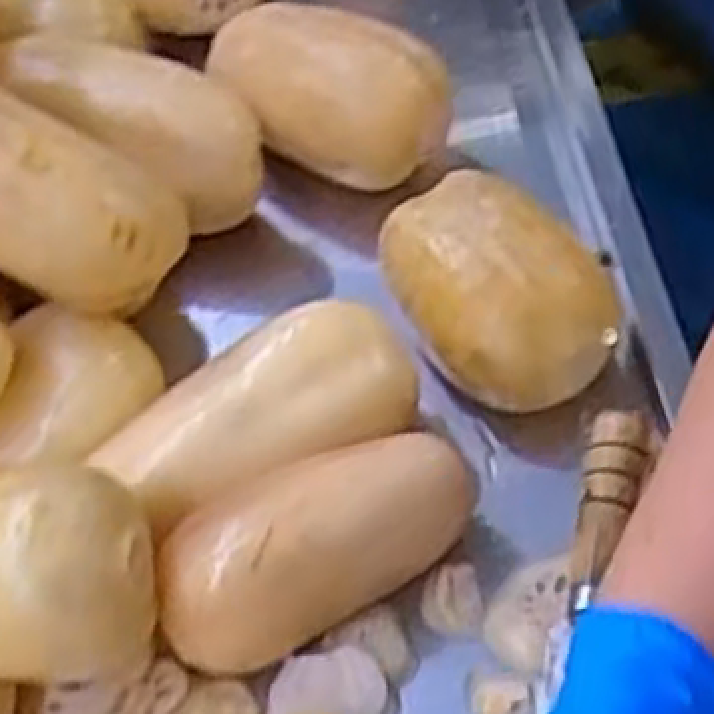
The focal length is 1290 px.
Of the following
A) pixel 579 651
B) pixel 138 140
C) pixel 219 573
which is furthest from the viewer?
pixel 138 140

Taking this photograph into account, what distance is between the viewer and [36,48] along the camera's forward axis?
710 millimetres

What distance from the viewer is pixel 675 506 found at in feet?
1.37

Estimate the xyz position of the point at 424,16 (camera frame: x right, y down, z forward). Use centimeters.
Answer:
(4.4, -21.8, 84.8)

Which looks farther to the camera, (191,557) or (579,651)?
(191,557)

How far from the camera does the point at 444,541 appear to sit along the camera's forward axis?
0.55m

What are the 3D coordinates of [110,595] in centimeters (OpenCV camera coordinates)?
(-9.0, 8.8, 47.1)

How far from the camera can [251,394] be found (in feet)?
1.83

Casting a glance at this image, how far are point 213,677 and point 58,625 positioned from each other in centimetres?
9.7

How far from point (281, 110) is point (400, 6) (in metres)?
0.18

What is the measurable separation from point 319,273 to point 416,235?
0.450ft

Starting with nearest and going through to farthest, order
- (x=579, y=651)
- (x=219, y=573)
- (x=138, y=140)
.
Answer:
(x=579, y=651) < (x=219, y=573) < (x=138, y=140)

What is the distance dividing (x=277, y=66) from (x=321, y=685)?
33.4 cm

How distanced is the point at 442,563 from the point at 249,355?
5.01 inches

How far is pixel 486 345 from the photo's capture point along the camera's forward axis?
0.58m

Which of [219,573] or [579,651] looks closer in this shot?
[579,651]

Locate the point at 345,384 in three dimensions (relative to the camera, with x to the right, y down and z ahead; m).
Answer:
(-0.005, 0.013, 0.567)

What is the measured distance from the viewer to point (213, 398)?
21.95 inches

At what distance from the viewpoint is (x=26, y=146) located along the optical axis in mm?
539

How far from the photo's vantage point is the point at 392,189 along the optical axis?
2.327ft

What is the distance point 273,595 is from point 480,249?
0.611 ft

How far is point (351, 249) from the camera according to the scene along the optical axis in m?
0.75
